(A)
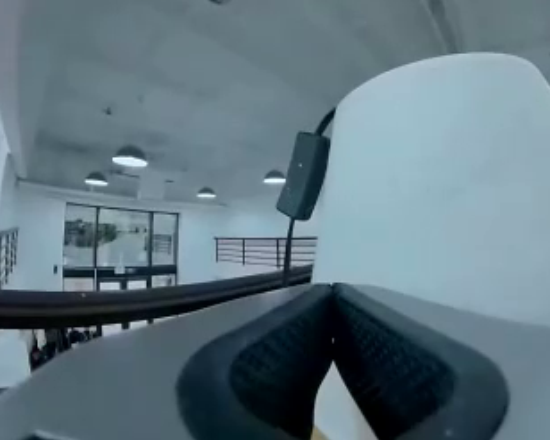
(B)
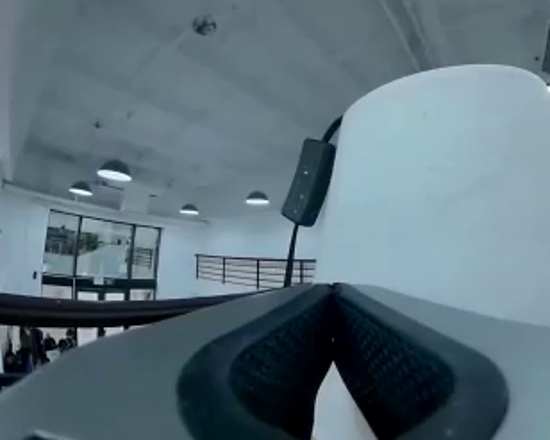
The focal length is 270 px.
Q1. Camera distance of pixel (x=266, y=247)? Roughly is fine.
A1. roughly 7.2 m

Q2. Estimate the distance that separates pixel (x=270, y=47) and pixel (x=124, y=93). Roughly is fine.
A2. roughly 2.7 m

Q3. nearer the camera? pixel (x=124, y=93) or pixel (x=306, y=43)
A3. pixel (x=306, y=43)

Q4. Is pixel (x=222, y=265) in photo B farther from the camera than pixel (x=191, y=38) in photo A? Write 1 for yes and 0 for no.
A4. 1

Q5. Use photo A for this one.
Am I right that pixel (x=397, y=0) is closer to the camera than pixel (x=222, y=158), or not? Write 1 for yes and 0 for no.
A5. 1

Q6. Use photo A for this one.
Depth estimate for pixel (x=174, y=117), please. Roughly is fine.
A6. roughly 5.2 m

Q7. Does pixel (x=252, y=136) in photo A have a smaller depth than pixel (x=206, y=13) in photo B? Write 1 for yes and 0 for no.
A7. 0

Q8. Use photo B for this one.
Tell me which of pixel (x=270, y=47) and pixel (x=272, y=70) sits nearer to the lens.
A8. pixel (x=270, y=47)

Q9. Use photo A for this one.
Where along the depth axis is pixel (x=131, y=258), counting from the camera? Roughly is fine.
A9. roughly 8.1 m

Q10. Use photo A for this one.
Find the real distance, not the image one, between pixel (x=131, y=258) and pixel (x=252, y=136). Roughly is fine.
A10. roughly 5.2 m

